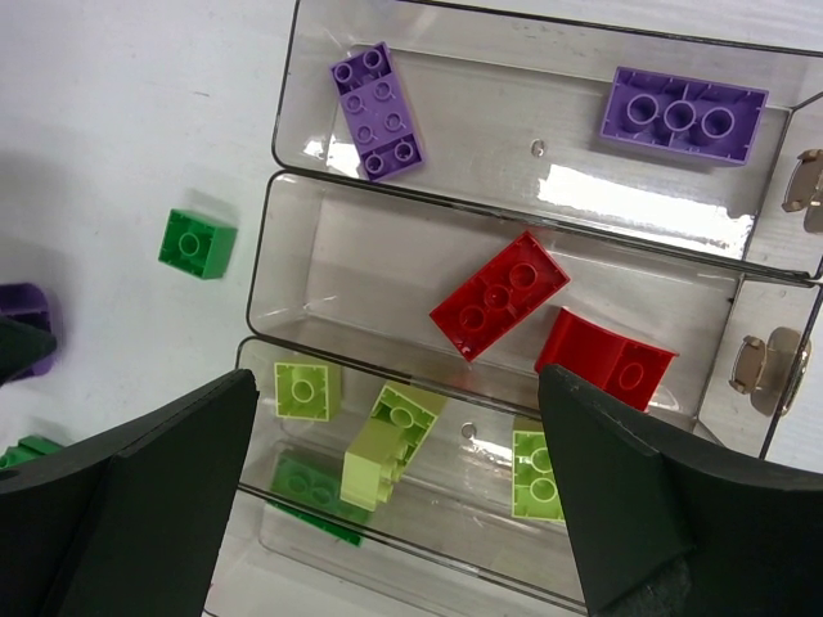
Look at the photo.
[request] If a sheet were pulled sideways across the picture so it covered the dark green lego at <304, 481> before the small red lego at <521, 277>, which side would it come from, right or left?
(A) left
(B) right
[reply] (A)
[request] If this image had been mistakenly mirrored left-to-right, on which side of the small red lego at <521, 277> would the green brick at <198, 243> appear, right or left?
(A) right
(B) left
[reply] (A)
